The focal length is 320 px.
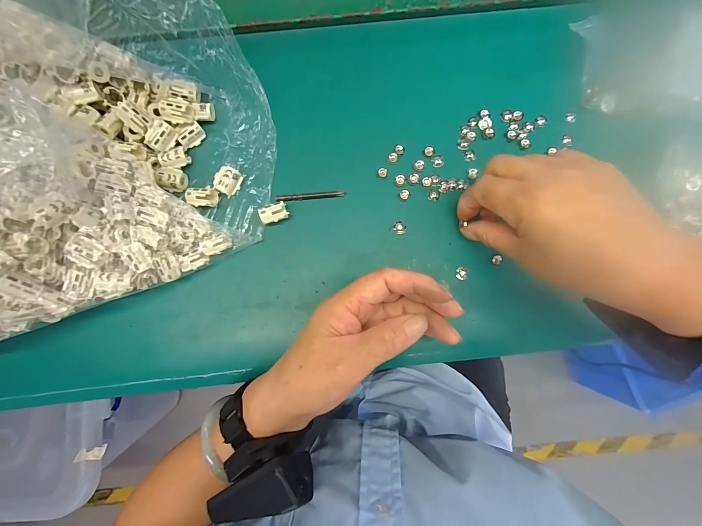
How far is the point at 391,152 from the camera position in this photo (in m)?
0.27

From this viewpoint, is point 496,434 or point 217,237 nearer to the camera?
point 217,237

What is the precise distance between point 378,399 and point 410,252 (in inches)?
8.45

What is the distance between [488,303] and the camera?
0.26 meters

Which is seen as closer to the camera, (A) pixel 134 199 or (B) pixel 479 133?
(A) pixel 134 199

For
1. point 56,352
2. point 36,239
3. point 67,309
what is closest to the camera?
point 36,239

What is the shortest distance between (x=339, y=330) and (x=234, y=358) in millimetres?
110

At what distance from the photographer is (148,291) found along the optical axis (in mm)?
248

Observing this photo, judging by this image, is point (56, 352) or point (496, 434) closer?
point (56, 352)

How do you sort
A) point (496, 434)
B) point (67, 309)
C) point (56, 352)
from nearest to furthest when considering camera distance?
point (67, 309), point (56, 352), point (496, 434)

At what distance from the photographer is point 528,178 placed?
196 millimetres

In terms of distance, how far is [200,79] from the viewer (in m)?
0.25

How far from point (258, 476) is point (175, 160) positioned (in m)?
0.24

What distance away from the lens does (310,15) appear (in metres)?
0.28

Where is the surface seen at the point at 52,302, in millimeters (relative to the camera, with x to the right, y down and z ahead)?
(-204, 27, 216)

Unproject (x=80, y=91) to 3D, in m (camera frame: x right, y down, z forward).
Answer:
(-0.195, -0.123, 0.228)

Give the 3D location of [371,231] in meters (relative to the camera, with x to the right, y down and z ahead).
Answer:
(0.017, -0.026, 0.267)

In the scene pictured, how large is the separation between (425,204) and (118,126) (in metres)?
0.25

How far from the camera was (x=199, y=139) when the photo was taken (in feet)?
0.89

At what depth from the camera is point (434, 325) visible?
0.22 meters

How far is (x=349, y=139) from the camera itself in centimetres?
27.8

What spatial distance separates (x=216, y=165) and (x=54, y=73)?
11.3 centimetres

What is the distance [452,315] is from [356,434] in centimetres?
13.9
